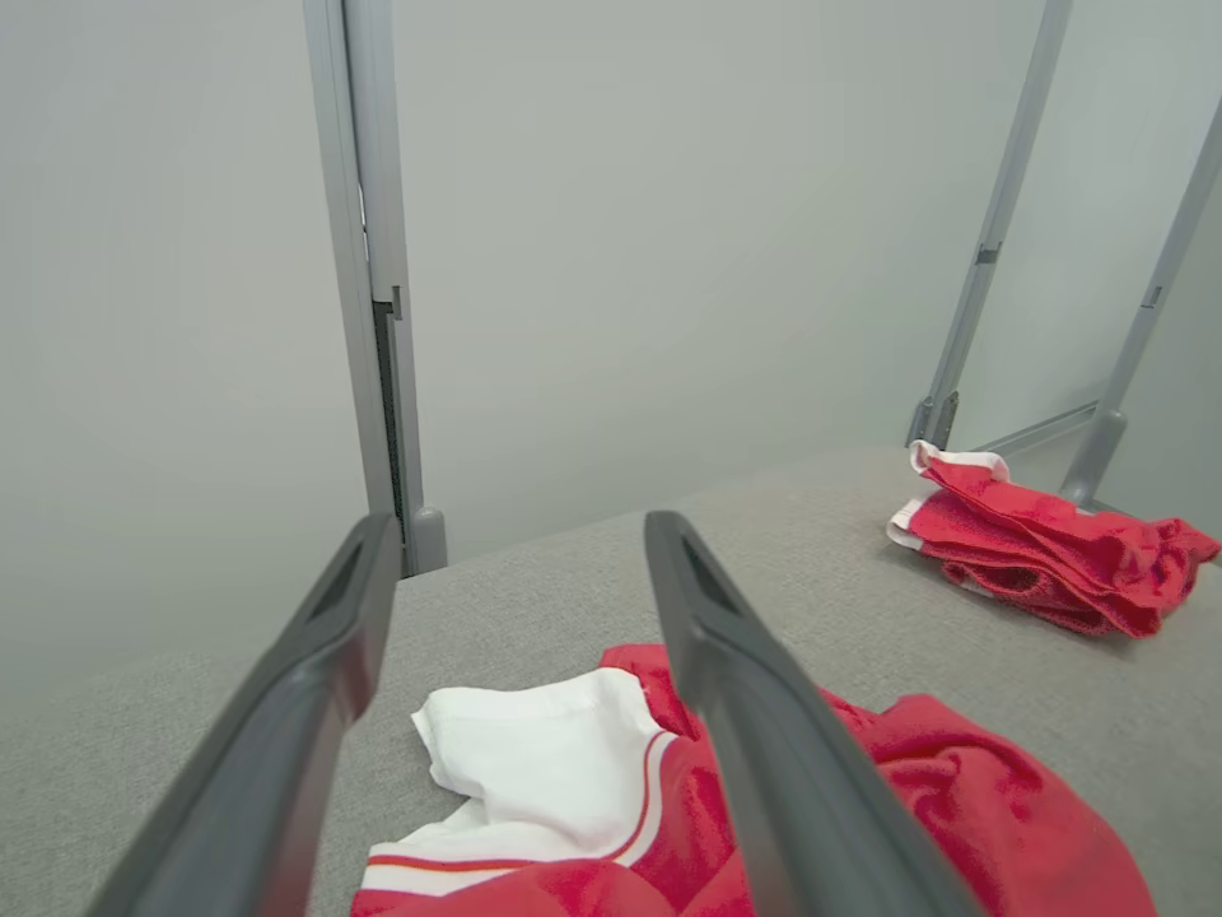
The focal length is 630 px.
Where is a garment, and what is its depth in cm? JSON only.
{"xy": [1094, 571], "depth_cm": 35.9}
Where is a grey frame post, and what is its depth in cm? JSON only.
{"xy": [1105, 431], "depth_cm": 102.7}
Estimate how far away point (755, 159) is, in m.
0.752
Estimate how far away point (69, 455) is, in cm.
53.8
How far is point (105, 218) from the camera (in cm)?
48.2
